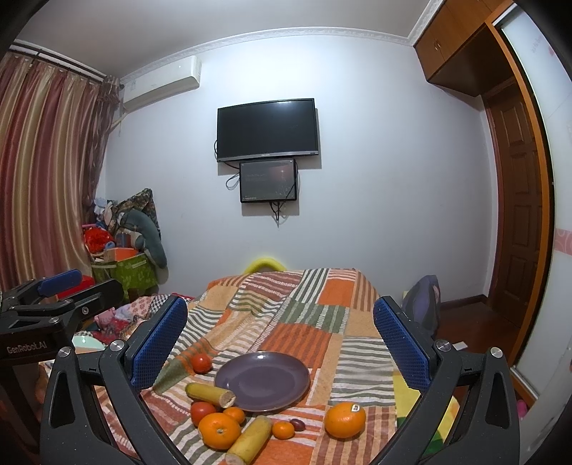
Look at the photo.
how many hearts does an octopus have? an octopus has three hearts.
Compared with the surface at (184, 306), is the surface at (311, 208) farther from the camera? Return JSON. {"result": true}
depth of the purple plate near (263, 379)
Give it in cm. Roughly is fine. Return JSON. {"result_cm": 39}
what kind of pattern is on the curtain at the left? vertical stripes
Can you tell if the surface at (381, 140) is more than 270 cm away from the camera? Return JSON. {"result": false}
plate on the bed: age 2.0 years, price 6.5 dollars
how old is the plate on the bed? the plate is 2.0 years old.
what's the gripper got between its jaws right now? nothing, it's open
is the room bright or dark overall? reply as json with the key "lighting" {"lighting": "bright"}
